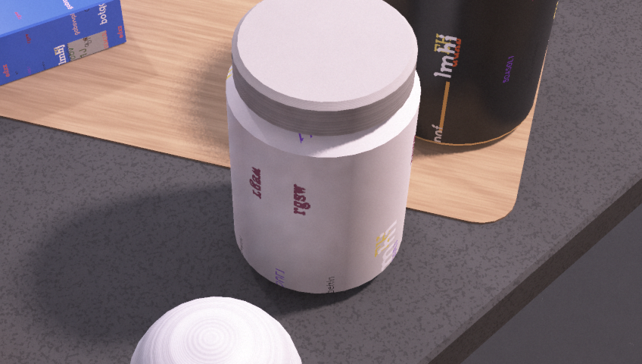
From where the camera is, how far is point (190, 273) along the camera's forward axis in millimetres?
404

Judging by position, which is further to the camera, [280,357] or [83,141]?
[83,141]

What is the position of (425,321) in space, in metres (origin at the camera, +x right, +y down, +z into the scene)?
(0.038, 0.051, 0.392)

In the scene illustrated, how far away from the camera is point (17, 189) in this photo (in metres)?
0.430

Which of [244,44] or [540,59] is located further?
[540,59]

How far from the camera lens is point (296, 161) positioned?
0.338 m

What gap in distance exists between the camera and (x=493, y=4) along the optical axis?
38.7cm

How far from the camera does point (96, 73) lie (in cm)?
47.3

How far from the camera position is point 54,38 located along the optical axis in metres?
0.464

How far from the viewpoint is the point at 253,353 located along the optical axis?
0.320m

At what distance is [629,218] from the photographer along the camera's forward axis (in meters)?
1.534

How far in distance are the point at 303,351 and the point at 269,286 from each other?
3.1cm

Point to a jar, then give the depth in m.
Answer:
[321,139], 0.334 m

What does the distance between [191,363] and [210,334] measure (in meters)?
0.010

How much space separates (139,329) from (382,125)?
0.122 metres

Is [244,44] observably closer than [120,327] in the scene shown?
Yes

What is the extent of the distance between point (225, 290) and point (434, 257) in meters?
0.082

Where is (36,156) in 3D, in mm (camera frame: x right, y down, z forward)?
(-118, -11, 442)
